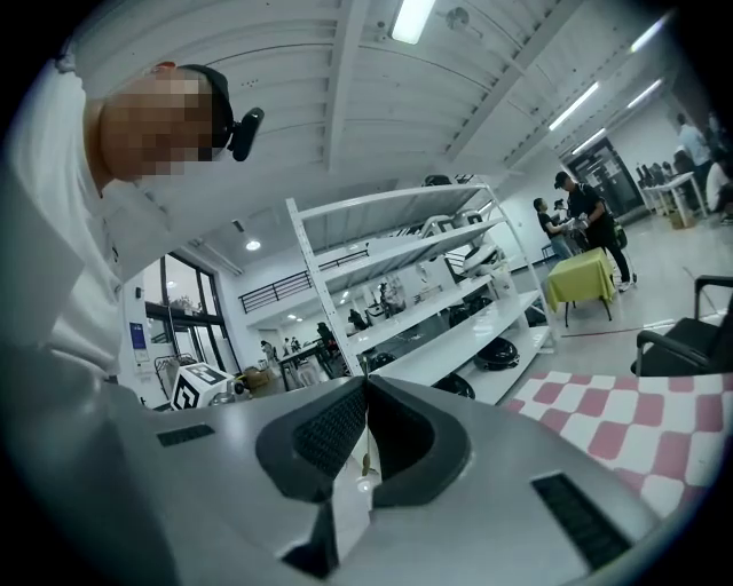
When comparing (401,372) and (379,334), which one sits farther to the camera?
(401,372)

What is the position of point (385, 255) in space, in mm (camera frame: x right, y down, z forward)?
(106, -220, 1023)

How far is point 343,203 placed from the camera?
41.35 inches

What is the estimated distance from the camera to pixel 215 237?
13.182 ft

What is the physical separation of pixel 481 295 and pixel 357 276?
1738mm

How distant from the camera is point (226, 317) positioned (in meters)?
4.930

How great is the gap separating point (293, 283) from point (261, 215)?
2.729 metres

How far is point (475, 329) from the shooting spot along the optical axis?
1.359m

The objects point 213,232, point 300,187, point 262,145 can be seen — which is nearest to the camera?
point 262,145

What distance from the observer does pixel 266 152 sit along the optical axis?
1.266m

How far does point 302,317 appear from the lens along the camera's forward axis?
20.110ft

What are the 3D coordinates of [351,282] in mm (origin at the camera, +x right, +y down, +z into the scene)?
(-135, -83, 1391)

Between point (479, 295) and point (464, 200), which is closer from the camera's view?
point (464, 200)

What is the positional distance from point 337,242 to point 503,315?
165.3 cm

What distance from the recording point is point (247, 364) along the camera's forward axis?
15.977 ft

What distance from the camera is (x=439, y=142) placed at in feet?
6.292

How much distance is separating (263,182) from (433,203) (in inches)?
70.23
